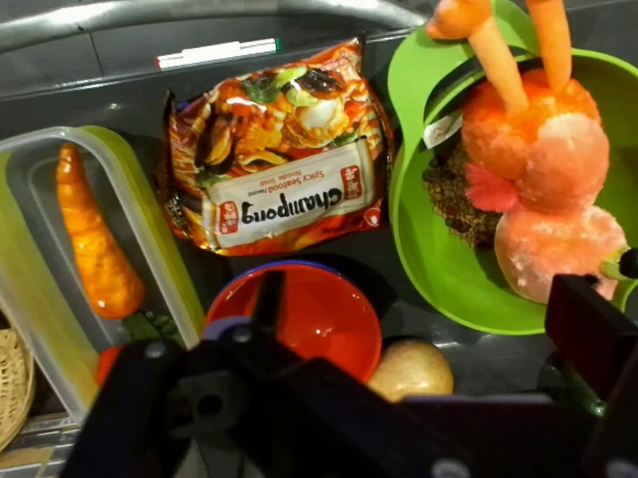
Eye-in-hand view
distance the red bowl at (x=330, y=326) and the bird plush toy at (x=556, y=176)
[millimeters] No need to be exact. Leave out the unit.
223
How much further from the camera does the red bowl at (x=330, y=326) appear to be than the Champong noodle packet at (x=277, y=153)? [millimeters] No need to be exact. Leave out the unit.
87
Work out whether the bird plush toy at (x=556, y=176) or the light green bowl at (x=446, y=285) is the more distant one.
light green bowl
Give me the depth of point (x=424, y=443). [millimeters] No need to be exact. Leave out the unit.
73
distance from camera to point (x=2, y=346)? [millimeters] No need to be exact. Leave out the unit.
425
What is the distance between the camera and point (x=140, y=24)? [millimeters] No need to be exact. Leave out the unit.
414
